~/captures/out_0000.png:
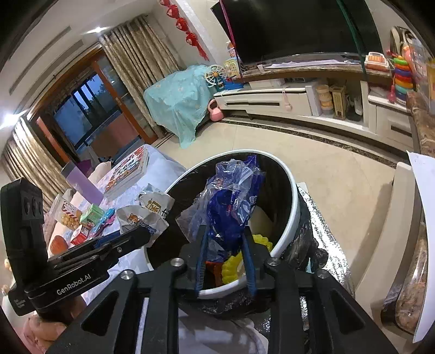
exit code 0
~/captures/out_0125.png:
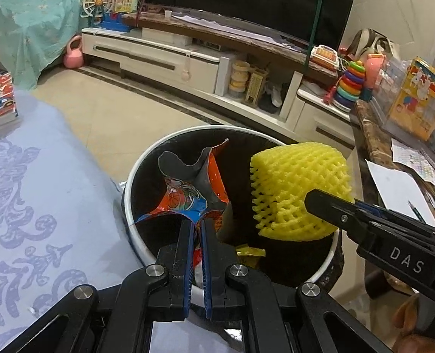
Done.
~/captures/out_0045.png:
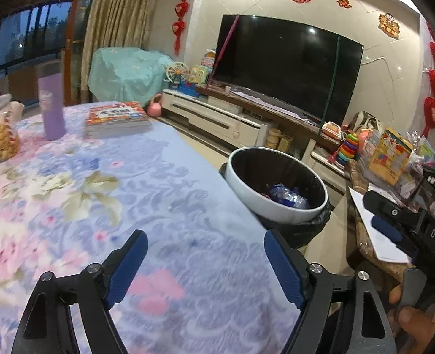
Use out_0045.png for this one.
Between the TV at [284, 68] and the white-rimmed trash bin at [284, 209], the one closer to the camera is the white-rimmed trash bin.
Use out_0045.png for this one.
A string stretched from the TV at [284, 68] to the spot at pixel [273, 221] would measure 1328 mm.
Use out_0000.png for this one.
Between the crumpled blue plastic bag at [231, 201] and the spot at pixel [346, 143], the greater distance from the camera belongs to the spot at pixel [346, 143].
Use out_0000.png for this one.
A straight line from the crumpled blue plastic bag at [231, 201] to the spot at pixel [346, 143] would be 1029 mm long.
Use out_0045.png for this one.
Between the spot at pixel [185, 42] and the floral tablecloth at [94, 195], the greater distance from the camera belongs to the spot at pixel [185, 42].
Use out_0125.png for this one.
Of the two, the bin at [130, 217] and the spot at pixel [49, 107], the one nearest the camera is the bin at [130, 217].
